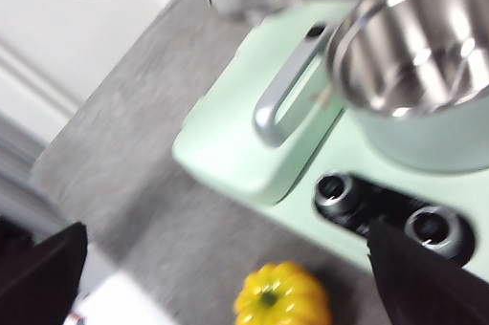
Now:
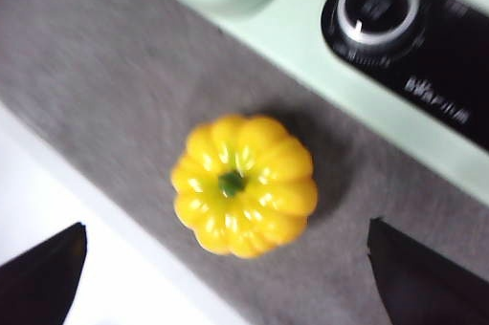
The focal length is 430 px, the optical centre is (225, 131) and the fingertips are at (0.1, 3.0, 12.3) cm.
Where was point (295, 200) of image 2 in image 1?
[307, 308]
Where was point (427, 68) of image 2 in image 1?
[368, 218]
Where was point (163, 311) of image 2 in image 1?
out of view
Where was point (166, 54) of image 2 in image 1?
[240, 243]
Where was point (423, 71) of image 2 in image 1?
[366, 220]
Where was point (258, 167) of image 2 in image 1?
[284, 287]
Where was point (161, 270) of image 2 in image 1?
out of view
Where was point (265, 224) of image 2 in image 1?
out of view
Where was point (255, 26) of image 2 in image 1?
[278, 208]
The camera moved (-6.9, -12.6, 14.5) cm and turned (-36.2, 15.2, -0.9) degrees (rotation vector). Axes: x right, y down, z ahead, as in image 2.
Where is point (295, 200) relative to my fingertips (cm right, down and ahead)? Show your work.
Same point in image 1: (307, 308)
Lens distortion: small
With the camera's turn undone = (307, 308) rotated by (36.2, -15.2, 0.9) degrees = (186, 23)
Shift in y = 23 − 200 = -177 px
Pixels from centre = 23 − 131 = -108 px
Depth = (focal length × move down − pixels from centre × move ahead) / shift = (430 × (-12.6) − (-108) × 14.5) / (-177) = (-5418 − (-1566)) / (-177) = -3852 / (-177) = 21.8 cm
Right of the camera = (x − centre x) × depth / focal length = (295 − 225) × 21.8 / 430 = 3.5 cm
Down from the camera = (y − centre y) × depth / focal length = (200 − 131) × 21.8 / 430 = 3.5 cm
From the fingertips = (right, down, depth) − fingertips = (3.5, 3.5, 21.8) − (0.1, 3.0, 12.3) = (3.4, 0.5, 9.5) cm
Between the fingers? no
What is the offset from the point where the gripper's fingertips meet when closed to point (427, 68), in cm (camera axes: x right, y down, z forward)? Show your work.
Same point in image 1: (368, 218)
Lens distortion: small
With the camera's turn undone = (368, 218) rotated by (36.2, -15.2, 0.9) degrees = (252, -65)
Shift in x = 252 − 427 = -175 px
Pixels from centre = 252 − 225 = 27 px
Depth = (focal length × move right − pixels from centre × move ahead) / shift = (430 × (-6.9) − 27 × 14.5) / (-175) = (-2967 − 391.5) / (-175) = -3358.5 / (-175) = 19.2 cm
Right of the camera = (x − centre x) × depth / focal length = (427 − 225) × 19.2 / 430 = 9.0 cm
Down from the camera = (y − centre y) × depth / focal length = (68 − 131) × 19.2 / 430 = -2.8 cm
From the fingertips = (right, down, depth) − fingertips = (9.0, -2.8, 19.2) − (0.1, 3.0, 12.3) = (8.9, -5.8, 6.9) cm
Between the fingers? no
